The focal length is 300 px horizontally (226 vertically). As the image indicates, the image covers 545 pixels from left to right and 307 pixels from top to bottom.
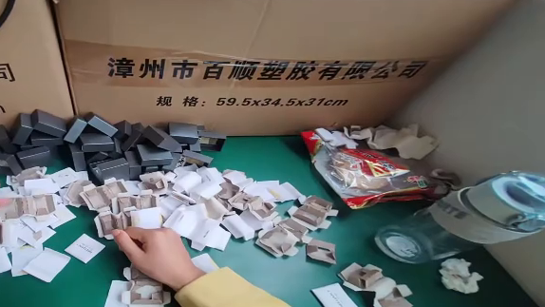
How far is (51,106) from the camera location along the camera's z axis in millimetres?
410

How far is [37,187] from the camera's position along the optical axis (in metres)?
0.35

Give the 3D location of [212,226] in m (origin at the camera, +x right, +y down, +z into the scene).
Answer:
(-0.077, 0.135, 0.424)

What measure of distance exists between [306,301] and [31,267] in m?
0.35

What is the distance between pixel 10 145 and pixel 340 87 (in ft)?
1.80

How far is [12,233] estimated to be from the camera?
11.57 inches

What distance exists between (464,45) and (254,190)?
0.40m

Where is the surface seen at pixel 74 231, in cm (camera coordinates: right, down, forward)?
(-26.1, 14.1, 35.0)

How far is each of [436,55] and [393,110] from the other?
136 millimetres

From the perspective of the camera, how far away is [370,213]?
0.57 meters

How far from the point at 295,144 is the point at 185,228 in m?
0.36

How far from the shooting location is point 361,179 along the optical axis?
606 millimetres

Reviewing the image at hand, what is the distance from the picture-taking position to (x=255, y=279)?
41.1 centimetres

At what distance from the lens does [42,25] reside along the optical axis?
31.6 centimetres

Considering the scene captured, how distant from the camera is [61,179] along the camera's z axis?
39.5cm

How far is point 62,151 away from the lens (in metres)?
0.44

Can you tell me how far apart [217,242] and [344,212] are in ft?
0.73

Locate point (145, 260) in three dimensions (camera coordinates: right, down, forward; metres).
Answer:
(-0.132, 0.159, 0.308)
